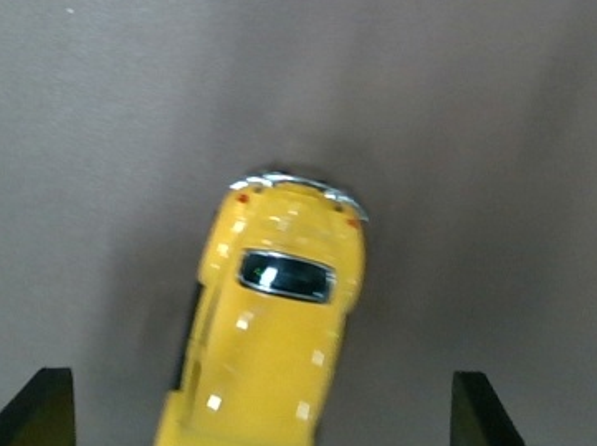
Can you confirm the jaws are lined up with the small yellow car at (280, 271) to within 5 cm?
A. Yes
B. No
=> A. Yes
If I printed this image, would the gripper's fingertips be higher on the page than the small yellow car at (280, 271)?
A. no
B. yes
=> A. no
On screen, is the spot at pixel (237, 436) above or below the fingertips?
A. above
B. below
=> B. below
